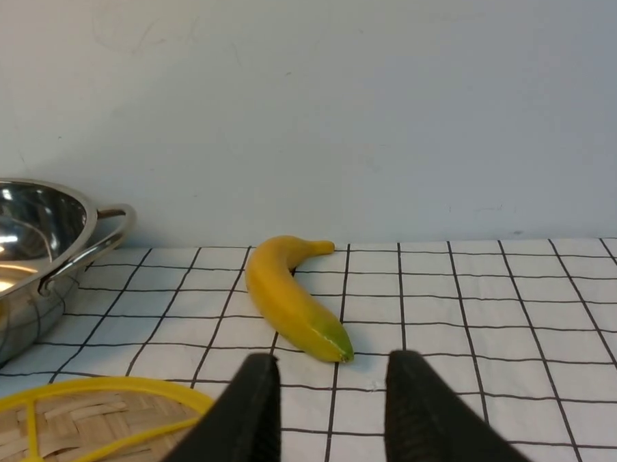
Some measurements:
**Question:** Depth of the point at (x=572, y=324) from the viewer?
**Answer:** Maybe 449 millimetres.

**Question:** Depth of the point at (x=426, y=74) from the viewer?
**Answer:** Maybe 513 millimetres.

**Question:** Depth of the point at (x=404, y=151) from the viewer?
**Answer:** Maybe 545 millimetres.

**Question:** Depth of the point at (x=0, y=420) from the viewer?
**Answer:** Maybe 362 millimetres.

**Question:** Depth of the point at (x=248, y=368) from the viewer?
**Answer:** Maybe 107 millimetres.

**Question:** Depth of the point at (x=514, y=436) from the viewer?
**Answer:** Maybe 354 millimetres.

